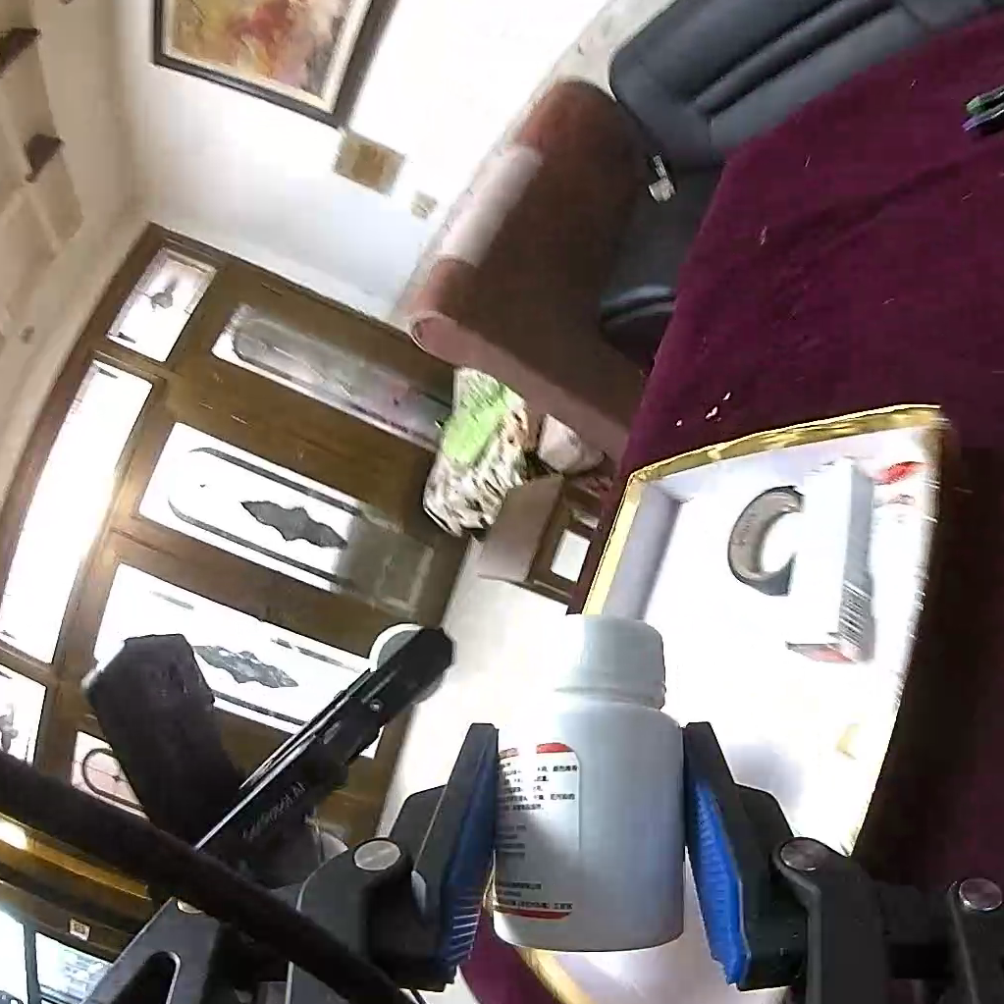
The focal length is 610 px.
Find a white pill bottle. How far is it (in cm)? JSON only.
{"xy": [591, 840], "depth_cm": 9.3}
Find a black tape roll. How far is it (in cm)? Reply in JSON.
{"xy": [775, 503], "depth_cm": 29.4}
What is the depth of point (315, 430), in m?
2.83
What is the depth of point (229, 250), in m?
2.54
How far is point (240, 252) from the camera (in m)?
2.53
